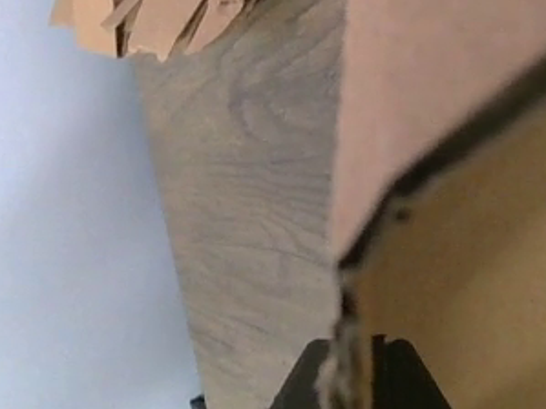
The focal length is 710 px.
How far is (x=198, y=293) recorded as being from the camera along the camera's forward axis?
0.65m

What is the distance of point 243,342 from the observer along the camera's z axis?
0.57 meters

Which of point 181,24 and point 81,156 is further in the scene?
point 81,156

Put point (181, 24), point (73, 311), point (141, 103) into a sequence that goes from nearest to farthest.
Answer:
point (181, 24) < point (141, 103) < point (73, 311)

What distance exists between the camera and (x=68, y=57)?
2.266 ft

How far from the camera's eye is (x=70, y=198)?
70.0 centimetres

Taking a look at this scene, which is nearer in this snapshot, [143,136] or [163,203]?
[163,203]

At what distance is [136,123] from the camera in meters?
0.72

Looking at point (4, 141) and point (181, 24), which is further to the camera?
point (4, 141)

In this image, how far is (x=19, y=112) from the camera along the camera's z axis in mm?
674

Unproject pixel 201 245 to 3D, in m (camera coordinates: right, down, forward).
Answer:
(-0.058, 0.033, 0.607)

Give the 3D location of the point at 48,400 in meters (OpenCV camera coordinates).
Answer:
(-0.205, 0.178, 0.703)

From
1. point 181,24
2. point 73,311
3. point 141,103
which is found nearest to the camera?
point 181,24

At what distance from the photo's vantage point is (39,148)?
2.246 ft

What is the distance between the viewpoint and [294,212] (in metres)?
0.43

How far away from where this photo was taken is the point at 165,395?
29.63 inches

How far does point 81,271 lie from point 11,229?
7.5 centimetres

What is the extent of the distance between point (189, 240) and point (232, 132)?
0.564 feet

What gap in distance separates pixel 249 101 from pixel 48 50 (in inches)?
12.25

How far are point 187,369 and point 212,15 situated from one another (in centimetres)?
45.7

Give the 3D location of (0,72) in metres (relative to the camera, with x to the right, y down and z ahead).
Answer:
(-0.246, -0.122, 0.665)

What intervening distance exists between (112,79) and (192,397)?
33.3 cm

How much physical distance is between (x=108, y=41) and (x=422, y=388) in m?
0.51
